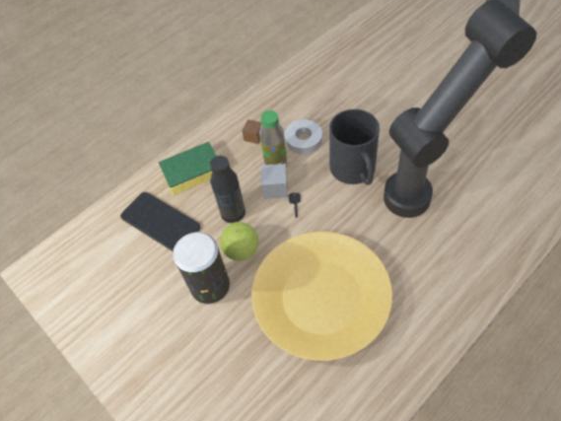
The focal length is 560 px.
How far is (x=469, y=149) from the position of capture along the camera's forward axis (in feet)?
3.368

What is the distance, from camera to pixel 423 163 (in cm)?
83.4

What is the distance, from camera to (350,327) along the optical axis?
0.849m

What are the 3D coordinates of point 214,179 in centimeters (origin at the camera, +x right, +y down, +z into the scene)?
(-10.6, -4.9, 88.9)

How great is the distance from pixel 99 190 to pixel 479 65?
1.546 m

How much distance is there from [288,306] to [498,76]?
65.3cm

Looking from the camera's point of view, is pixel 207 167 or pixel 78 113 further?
pixel 78 113

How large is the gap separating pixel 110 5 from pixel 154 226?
195.4cm

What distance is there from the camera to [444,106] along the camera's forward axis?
78.0 centimetres

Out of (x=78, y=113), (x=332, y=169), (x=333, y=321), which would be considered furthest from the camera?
(x=78, y=113)

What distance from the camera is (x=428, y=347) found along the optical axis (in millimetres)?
829

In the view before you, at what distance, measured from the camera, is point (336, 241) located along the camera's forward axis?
3.021 feet

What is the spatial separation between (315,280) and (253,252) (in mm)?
110

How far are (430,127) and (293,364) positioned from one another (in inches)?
15.89

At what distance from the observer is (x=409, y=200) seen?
3.063 feet

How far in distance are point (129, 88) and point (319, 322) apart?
169.2cm

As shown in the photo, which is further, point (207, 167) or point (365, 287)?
point (207, 167)

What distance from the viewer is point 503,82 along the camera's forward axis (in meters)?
1.113

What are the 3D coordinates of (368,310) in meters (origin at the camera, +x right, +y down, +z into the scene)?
(0.136, 0.154, 0.860)

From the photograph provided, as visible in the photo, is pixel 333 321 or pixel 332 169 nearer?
pixel 333 321

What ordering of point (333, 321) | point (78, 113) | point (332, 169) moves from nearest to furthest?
point (333, 321) < point (332, 169) < point (78, 113)

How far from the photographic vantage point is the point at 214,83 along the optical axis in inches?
88.09

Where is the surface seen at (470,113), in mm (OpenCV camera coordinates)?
(371, -188, 1074)
